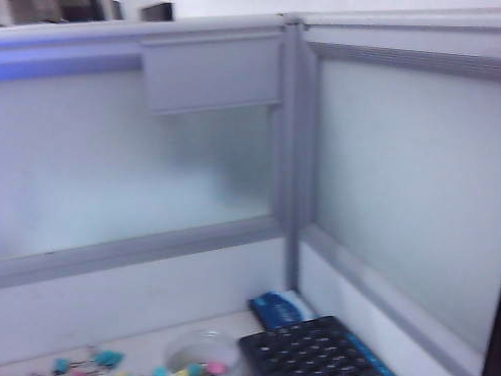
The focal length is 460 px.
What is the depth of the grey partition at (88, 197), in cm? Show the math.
Physical size: about 43.8 cm
Edges: (82, 25), (94, 342)
Apparent size = sqrt((94 - 82)^2 + (342 - 25)^2) = 317 px
Distance = focal length * physical size / apparent size = 460 * 43.8 / 317 = 63.6 cm
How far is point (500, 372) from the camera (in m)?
0.265
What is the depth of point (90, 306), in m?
0.683
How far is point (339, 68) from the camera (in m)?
0.567
